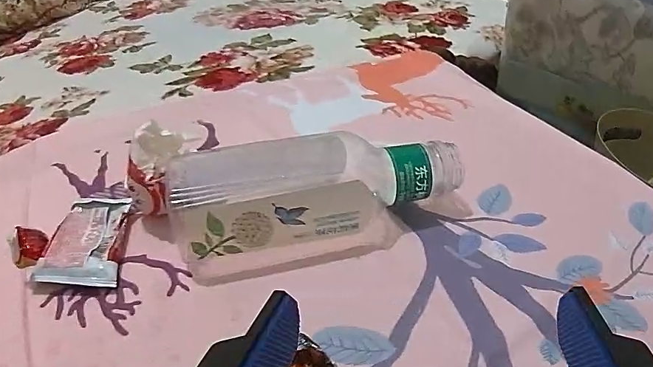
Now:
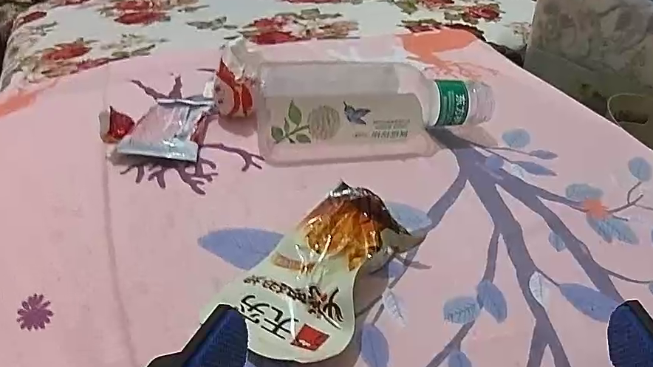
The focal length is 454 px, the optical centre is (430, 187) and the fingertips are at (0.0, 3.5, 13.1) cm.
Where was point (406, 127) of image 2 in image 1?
[356, 218]
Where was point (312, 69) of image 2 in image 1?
[236, 153]
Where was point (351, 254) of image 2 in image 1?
out of view
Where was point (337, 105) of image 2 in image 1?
[265, 208]
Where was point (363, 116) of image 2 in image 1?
[299, 216]
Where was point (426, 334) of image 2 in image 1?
out of view
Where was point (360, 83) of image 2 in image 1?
[294, 166]
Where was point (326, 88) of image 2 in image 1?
[252, 179]
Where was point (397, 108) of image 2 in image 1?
[341, 200]
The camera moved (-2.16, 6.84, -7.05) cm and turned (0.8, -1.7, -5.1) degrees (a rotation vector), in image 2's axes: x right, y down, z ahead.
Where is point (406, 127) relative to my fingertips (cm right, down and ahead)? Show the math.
In image 1: (356, 218)
Lens distortion: small
Corrected for the turn = (356, 218) rotated by (-0.8, 1.7, 5.1) degrees = (367, 218)
Disparity in y = 218 - 127 = 91 px
Pixels from centre = 218 - 187 = 31 px
Depth = (focal length · move down - pixels from centre · move ahead) / disparity = (454 · 6.84 - 31 · (-7.05)) / 91 = (3105.36 - (-218.55)) / 91 = 3323.91 / 91 = 36.5 cm
Right of the camera = (x - centre x) · depth / focal length = (406 - 430) · 36.5 / 454 = -1.9 cm
Down from the camera = (y - centre y) · depth / focal length = (127 - 187) · 36.5 / 454 = -4.8 cm
From the fingertips = (right, down, depth) - fingertips = (-1.9, -4.8, 36.5) - (0.0, 3.5, 13.1) = (-1.9, -8.3, 23.4) cm
If I closed now, would that point be between the fingertips? no
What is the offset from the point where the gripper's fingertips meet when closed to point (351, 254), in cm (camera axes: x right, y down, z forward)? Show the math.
In image 1: out of view, so can't triangulate
Depth by eye ≈ 24.7 cm
Right of the camera = (x - centre x) · depth / focal length = (351 - 430) · 24.7 / 454 = -4.3 cm
Down from the camera = (y - centre y) · depth / focal length = (254 - 187) · 24.7 / 454 = 3.6 cm
From the fingertips = (right, down, depth) - fingertips = (-4.3, 3.6, 24.7) - (0.0, 3.5, 13.1) = (-4.3, 0.1, 11.6) cm
If I closed now, would that point be between the fingertips? no
